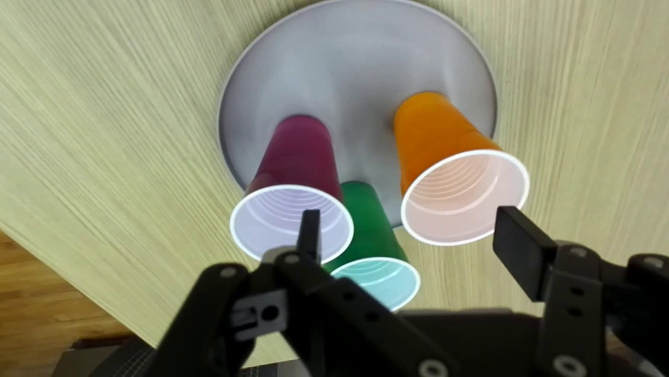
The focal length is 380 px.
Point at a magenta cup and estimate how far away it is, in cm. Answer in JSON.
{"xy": [293, 186], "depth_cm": 25.8}
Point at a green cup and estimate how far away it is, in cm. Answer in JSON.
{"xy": [382, 273], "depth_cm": 37.8}
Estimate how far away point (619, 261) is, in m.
0.544
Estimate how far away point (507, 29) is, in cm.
31.9
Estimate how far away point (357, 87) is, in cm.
34.3
